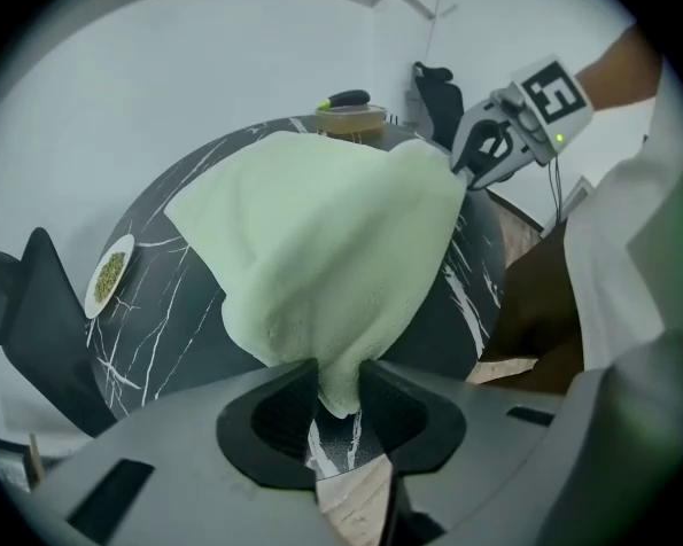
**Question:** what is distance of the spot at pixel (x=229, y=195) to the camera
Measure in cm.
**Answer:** 19.7 cm

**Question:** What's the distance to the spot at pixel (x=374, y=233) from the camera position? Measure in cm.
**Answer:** 13.2 cm

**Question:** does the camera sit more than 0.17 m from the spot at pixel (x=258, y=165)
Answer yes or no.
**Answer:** yes

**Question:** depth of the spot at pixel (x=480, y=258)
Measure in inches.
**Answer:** 6.0 in

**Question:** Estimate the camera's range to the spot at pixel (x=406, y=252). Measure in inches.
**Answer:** 5.2 in

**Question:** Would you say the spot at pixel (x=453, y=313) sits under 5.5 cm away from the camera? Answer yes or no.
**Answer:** no

